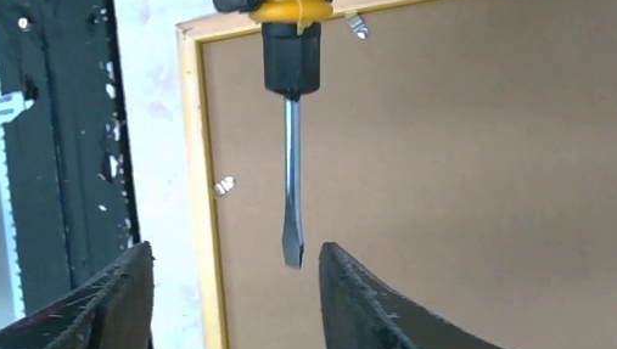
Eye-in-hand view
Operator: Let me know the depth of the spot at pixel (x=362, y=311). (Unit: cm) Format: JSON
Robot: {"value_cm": 9.7}
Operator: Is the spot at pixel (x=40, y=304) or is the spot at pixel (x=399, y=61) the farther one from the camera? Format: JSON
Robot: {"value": "spot at pixel (x=40, y=304)"}
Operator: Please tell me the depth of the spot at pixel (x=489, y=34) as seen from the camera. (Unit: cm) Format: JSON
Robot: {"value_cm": 33.5}
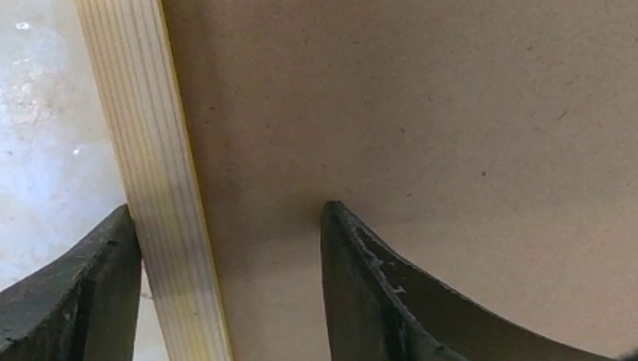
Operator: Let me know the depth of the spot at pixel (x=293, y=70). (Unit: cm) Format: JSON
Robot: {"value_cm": 13.6}
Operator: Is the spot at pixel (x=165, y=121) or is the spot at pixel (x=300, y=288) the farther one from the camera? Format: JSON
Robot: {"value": "spot at pixel (x=300, y=288)"}
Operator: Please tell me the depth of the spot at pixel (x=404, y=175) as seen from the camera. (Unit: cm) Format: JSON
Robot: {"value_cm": 15.5}
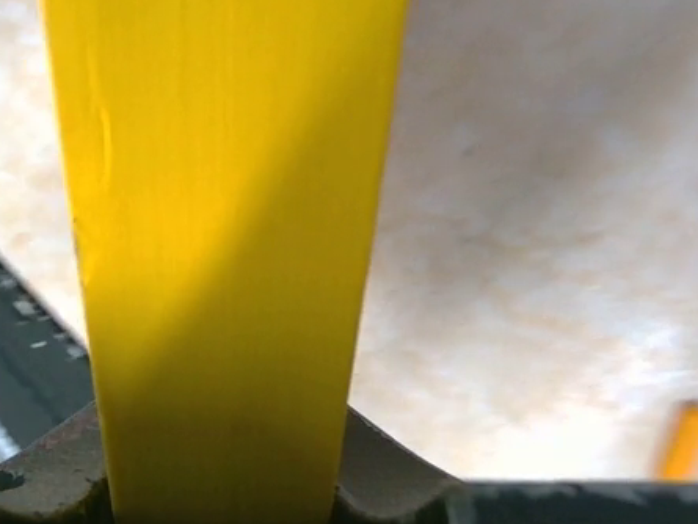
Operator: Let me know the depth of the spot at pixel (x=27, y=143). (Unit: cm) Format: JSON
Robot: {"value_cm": 54.8}
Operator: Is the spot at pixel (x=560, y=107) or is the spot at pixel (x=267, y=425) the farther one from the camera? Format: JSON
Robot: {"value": "spot at pixel (x=560, y=107)"}
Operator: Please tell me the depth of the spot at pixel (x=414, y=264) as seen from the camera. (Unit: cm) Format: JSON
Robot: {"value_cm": 46.2}
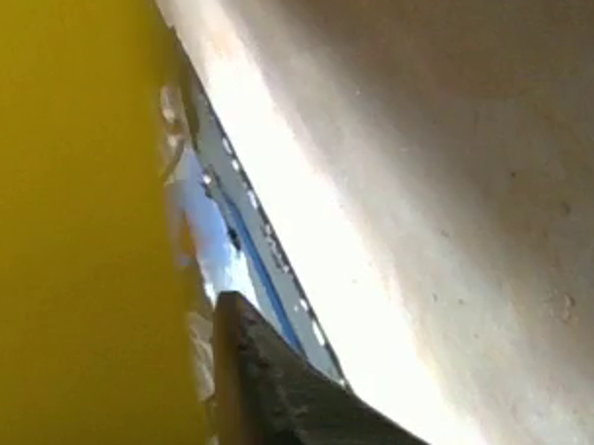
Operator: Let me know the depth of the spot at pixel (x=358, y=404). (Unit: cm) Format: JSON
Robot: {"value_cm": 9.9}
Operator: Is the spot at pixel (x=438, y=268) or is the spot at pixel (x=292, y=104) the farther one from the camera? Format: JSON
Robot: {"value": "spot at pixel (x=292, y=104)"}
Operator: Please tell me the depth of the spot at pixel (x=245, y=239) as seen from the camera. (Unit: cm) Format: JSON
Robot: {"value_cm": 53.8}
